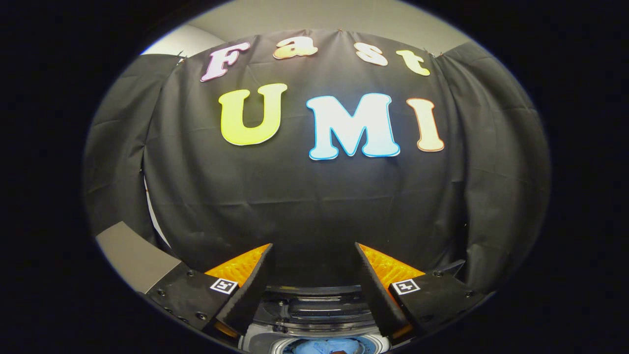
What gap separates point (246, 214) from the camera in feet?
2.099

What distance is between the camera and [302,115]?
58.6 cm

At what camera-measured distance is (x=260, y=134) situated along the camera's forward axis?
60.4cm

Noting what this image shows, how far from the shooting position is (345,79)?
545mm

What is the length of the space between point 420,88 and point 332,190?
2.360ft

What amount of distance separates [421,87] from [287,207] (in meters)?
0.911

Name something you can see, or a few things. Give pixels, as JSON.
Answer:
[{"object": "washing machine", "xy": [314, 314]}, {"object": "grey slanted panel", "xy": [135, 258]}]

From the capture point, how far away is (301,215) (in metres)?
0.643

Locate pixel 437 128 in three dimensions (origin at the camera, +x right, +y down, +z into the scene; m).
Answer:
(0.542, -0.290, 0.544)

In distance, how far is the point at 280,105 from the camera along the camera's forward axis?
0.585m

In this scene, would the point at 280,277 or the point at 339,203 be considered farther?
the point at 280,277

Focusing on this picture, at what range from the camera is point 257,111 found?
590 millimetres

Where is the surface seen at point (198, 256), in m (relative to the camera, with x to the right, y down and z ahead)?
(-0.654, 0.453, 0.605)

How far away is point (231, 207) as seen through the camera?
628 millimetres

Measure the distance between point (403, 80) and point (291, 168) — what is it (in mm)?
710

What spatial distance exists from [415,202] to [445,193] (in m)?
0.192

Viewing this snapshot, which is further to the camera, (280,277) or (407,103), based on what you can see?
(280,277)
